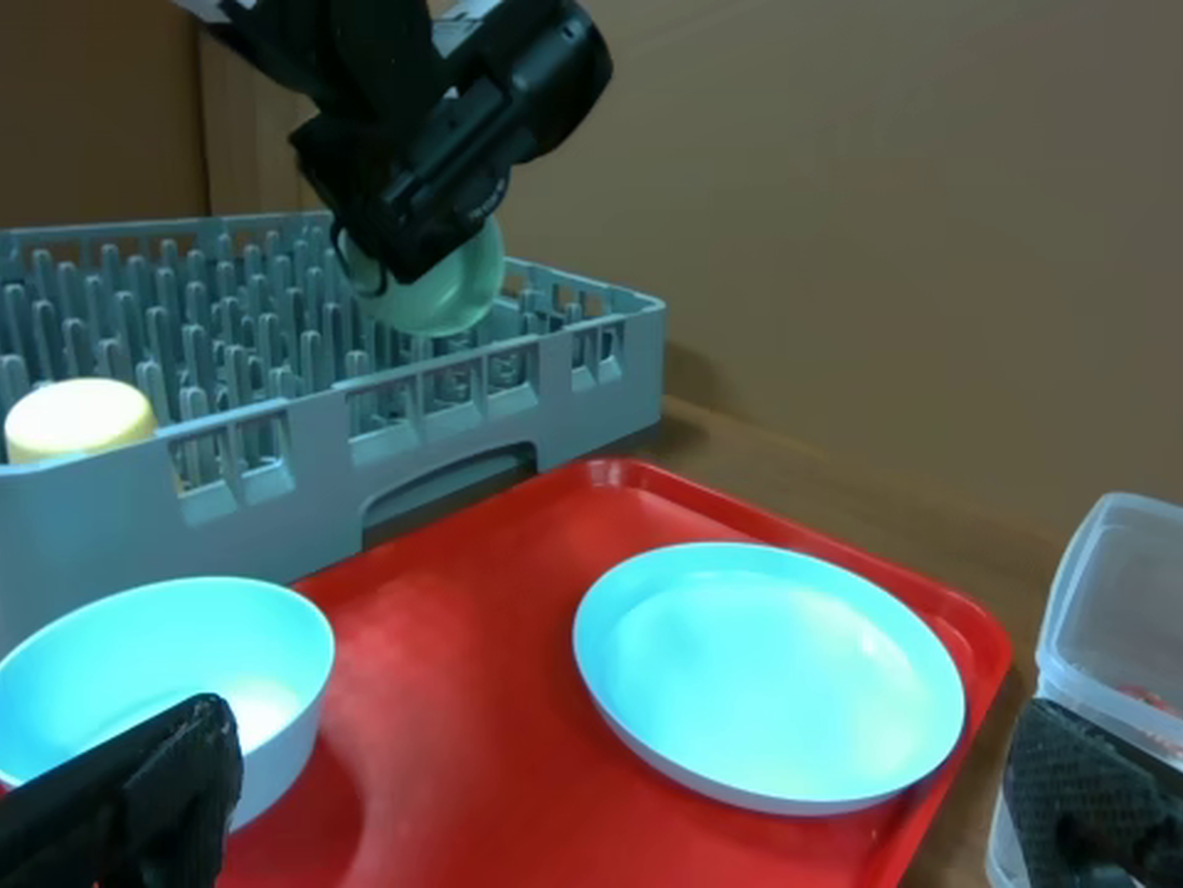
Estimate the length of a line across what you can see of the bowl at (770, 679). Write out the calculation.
Real span ≈ 18.0 cm
Opposite edges: (578, 616), (957, 742)
Span in pixels = √((957 - 578)² + (742 - 616)²) = 399 px
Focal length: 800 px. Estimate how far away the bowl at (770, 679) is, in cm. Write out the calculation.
Depth = focal length × real span / span in pixels = 800 × 18.0 / 399 = 36.1 cm
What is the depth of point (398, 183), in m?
0.348
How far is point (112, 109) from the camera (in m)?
0.853
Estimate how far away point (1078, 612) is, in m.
0.326
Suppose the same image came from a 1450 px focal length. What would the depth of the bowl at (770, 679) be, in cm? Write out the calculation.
Depth = focal length × real span / span in pixels = 1450 × 18.0 / 399 = 65.4 cm
